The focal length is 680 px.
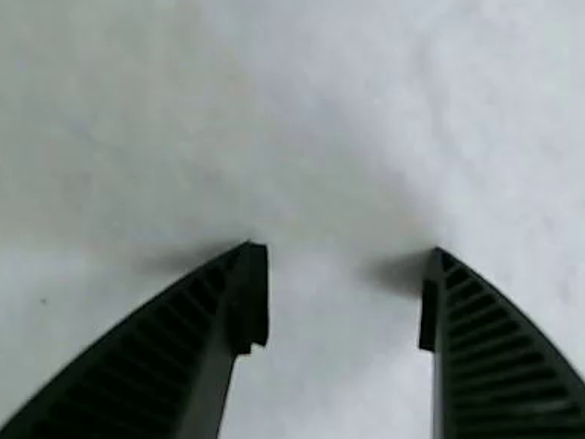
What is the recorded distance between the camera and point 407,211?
12.4cm

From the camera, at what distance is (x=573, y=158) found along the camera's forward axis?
119 millimetres

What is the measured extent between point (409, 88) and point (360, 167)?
16 mm

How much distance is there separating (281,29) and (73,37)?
0.035m

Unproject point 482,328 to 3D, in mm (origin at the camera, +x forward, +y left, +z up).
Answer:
(105, -29, -16)

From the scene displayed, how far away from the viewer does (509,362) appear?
0.097m

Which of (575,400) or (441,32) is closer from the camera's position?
(575,400)

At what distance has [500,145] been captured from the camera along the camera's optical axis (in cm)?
11.9

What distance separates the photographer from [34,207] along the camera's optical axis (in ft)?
0.411

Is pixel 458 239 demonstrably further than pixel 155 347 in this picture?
Yes

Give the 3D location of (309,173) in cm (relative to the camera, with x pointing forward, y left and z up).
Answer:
(12.2, -0.3, 0.8)

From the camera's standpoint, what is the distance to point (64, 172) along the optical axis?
4.84 inches

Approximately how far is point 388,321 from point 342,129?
0.126 feet

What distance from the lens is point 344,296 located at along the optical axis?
13.0 cm

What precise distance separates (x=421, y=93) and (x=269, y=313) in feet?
0.163

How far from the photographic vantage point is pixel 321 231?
0.126 m

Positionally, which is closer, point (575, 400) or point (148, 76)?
point (575, 400)

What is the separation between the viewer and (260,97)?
11.7cm

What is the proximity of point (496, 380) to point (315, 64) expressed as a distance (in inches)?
2.25

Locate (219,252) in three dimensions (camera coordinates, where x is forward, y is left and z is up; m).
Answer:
(0.128, 0.013, -0.006)

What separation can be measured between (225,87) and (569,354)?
0.082 m
